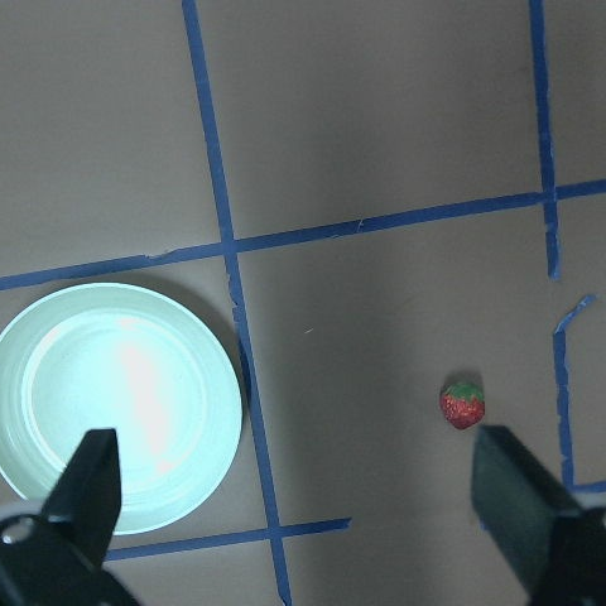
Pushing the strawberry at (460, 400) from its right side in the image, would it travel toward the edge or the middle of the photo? the middle
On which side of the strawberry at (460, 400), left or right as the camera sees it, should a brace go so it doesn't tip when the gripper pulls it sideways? left
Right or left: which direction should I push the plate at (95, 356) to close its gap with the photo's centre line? right
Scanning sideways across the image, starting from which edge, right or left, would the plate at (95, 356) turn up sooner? left
